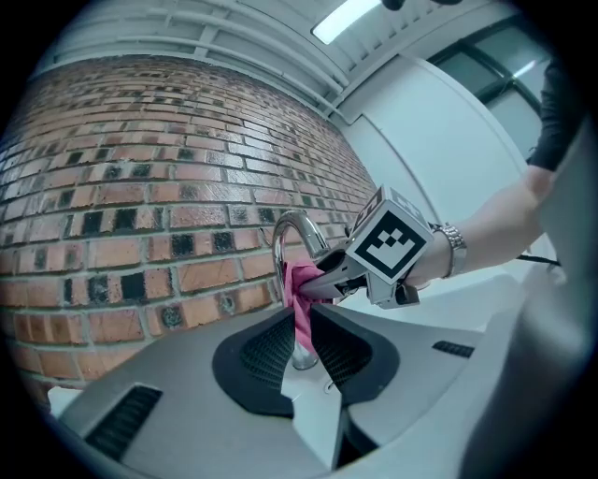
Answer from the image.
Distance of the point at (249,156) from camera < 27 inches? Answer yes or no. yes
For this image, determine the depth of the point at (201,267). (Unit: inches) Estimated at 8.9 inches.
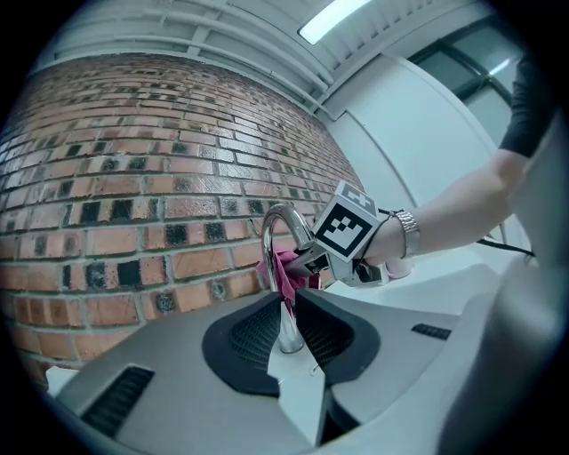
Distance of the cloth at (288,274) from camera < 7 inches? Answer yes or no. no
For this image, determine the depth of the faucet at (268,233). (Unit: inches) Estimated at 9.2 inches.
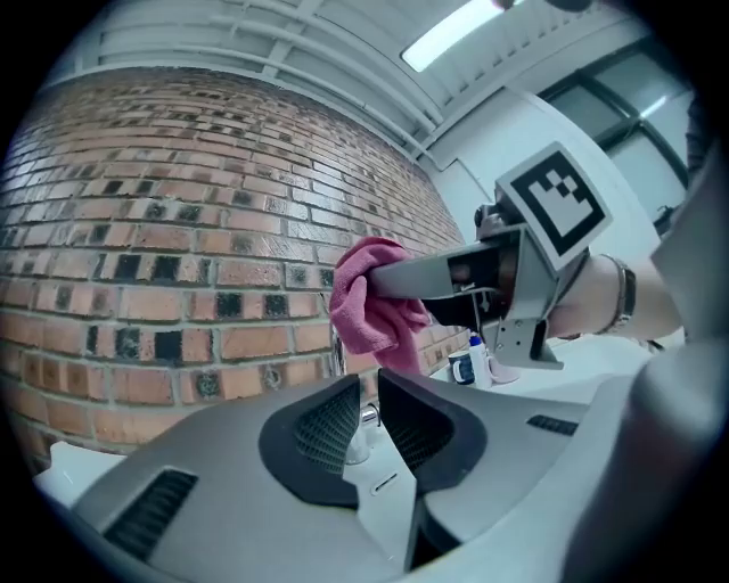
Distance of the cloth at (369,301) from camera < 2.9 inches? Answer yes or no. no
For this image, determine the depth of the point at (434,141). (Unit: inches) Estimated at 59.3 inches.
